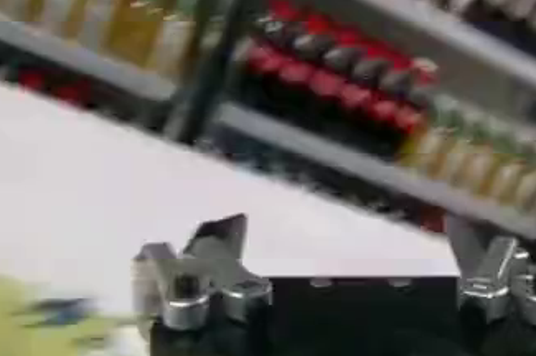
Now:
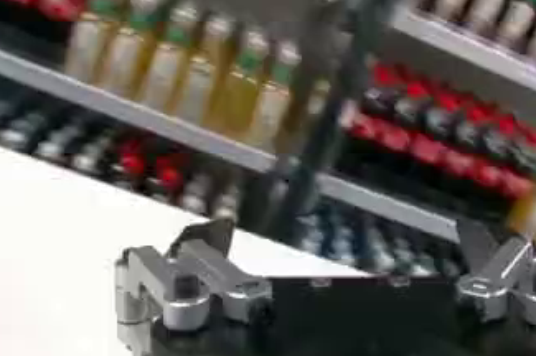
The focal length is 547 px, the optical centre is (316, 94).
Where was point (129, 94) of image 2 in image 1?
[24, 19]
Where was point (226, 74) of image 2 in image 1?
[128, 3]
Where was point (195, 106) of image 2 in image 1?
[95, 33]
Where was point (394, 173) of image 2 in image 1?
[293, 105]
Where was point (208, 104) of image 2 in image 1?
[109, 32]
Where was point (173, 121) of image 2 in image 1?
[72, 47]
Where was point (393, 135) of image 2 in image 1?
[293, 69]
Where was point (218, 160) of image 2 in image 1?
[118, 87]
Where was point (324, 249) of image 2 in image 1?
hidden
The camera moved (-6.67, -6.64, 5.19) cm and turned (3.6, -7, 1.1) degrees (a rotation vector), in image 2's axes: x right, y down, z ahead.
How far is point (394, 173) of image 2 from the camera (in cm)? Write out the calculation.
In image 1: (293, 105)
Lens distortion: small
Corrected for the turn = (293, 105) rotated by (-3.6, 7, -1.1) degrees = (361, 139)
Parallax in y = 139 - 173 = -34 px
Pixels from centre = 139 - 94 = 45 px
Depth = (focal length * move down - pixels from centre * move ahead) / parallax = (547 * (-6.64) - 45 * 5.19) / (-34) = (-3632.08 - 233.55) / (-34) = -3865.63 / (-34) = 113.7 cm
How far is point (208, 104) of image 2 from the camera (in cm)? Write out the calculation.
In image 1: (109, 32)
Lens distortion: small
Corrected for the turn = (109, 32) rotated by (-3.6, 7, -1.1) degrees = (182, 71)
Parallax in y = 71 - 104 = -33 px
Pixels from centre = 71 - 94 = -23 px
Depth = (focal length * move down - pixels from centre * move ahead) / parallax = (547 * (-6.64) - (-23) * 5.19) / (-33) = (-3632.08 - (-119.37)) / (-33) = -3512.71 / (-33) = 106.4 cm
